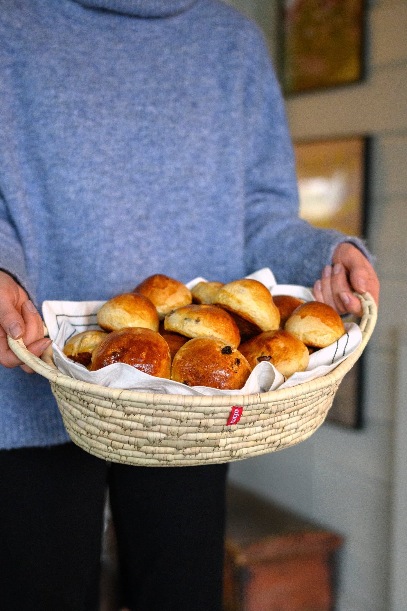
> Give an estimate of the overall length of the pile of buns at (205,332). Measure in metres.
0.338 metres
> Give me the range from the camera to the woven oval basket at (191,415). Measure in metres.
0.771 metres
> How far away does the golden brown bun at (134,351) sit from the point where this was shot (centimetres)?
82.8 centimetres
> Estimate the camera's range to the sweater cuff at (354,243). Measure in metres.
1.071 metres
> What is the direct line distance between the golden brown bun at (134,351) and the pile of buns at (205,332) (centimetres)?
9.9 centimetres
